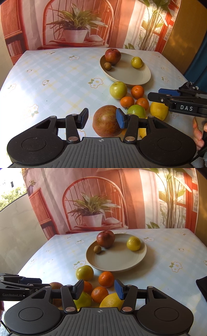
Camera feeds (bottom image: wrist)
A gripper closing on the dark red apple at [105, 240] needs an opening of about six centimetres.
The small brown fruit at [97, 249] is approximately three centimetres in width.
